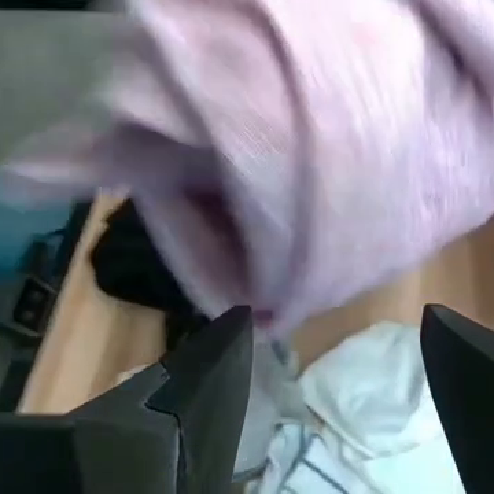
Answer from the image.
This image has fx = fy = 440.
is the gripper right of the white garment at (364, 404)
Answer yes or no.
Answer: no
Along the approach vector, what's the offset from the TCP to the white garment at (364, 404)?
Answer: 15.9 cm
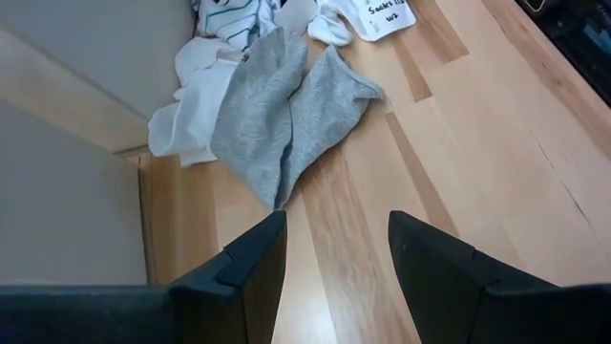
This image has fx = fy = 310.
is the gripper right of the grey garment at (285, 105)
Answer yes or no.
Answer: yes
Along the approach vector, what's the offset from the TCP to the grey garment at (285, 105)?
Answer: 20.5 cm
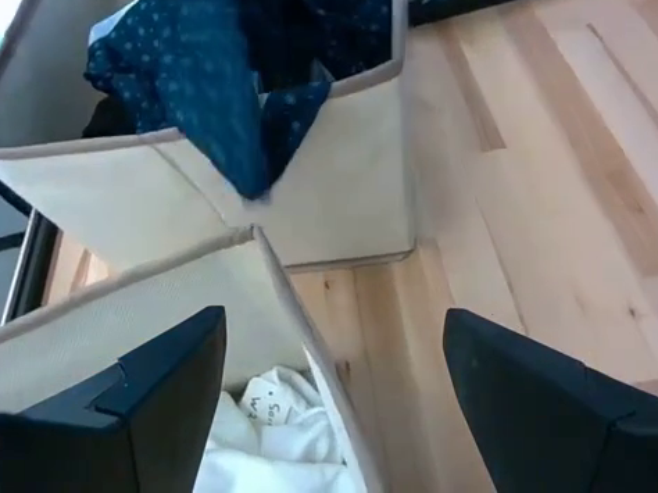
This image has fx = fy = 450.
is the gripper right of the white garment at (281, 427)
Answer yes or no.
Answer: yes
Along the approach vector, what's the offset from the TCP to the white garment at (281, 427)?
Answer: 15.6 cm
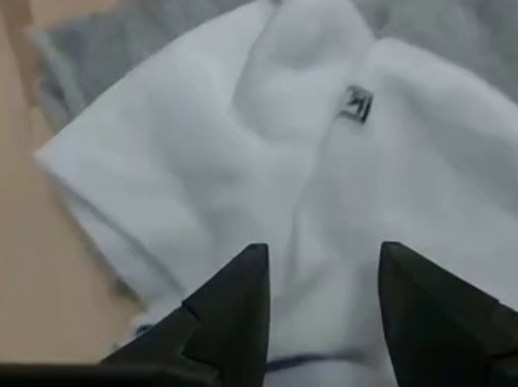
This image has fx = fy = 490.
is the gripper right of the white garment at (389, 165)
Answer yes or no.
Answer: no
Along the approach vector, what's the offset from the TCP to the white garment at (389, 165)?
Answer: 2.3 cm
